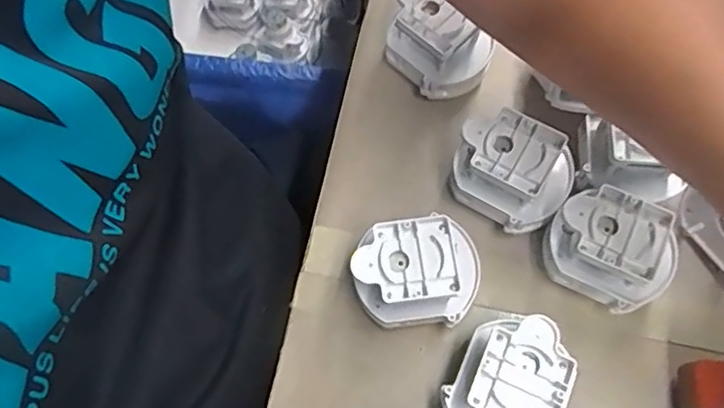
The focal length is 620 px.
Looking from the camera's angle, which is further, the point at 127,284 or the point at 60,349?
the point at 127,284

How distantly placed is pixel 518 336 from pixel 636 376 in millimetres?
92

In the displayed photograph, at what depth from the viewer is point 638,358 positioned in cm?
35.7

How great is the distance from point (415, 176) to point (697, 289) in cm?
18.4

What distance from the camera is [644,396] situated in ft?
1.150

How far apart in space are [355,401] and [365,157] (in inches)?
6.14

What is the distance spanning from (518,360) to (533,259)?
0.272ft

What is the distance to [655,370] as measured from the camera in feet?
1.166

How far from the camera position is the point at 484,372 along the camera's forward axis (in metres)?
0.312

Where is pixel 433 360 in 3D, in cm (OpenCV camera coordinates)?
(4.1, 9.1, 35.9)

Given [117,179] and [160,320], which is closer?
[117,179]

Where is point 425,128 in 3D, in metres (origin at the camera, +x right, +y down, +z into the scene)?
(0.043, -0.051, 0.416)

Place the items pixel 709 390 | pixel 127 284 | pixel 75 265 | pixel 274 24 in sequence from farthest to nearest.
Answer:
pixel 274 24 > pixel 709 390 > pixel 127 284 > pixel 75 265

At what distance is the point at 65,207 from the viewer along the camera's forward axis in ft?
0.779

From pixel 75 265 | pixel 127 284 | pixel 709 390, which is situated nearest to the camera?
pixel 75 265

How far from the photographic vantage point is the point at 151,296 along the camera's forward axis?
28.3 centimetres

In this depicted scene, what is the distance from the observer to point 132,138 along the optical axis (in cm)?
25.8

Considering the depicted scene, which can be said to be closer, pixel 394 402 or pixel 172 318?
pixel 172 318

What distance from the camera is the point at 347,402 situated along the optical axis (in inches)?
13.88

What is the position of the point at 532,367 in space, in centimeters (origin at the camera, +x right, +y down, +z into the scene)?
(8.6, 8.3, 31.3)

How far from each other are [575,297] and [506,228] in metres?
0.057

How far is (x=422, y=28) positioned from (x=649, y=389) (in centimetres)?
25.1

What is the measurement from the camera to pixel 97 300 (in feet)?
0.839
